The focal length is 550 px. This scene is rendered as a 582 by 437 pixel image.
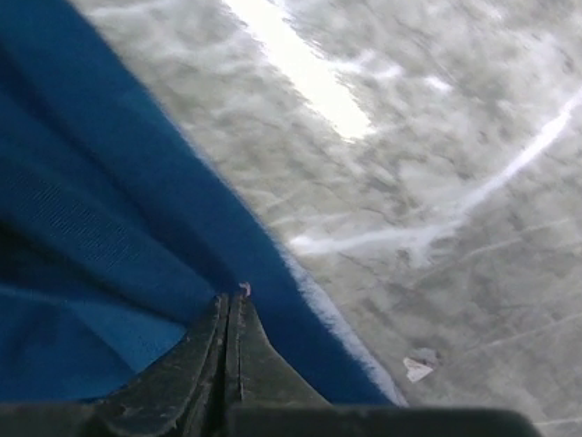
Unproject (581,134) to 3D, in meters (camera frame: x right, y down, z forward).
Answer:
(0.082, -0.024, 0.163)

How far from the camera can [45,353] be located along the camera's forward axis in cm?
17.2

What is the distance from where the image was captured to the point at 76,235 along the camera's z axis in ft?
0.54

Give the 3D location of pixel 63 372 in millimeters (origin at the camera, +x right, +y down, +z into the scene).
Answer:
(-74, 50, 172)

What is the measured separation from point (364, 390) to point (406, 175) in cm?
6.8

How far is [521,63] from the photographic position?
0.536ft

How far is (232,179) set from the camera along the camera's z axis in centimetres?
17.8

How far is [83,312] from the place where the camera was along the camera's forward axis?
0.17 metres

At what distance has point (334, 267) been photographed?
0.576ft

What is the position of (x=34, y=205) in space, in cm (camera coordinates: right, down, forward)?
(-8.0, -0.4, 16.6)

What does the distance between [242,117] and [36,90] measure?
67mm

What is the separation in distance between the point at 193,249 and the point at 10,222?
6.0 centimetres

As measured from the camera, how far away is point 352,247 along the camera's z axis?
174 millimetres

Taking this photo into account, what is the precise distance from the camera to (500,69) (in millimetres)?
164

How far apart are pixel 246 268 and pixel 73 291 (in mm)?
56

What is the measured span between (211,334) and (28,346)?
0.09m

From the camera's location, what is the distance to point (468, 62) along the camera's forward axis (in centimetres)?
16.5
